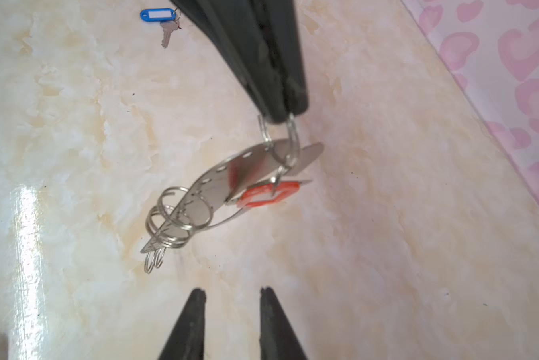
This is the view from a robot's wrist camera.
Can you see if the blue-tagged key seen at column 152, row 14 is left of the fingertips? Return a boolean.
True
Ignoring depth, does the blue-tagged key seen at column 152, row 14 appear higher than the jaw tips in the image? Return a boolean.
True.
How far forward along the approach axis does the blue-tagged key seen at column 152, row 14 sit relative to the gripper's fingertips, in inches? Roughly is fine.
14 in.
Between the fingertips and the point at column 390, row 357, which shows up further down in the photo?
The point at column 390, row 357.
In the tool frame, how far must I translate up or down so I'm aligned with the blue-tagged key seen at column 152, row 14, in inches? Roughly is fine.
Up 3 in.
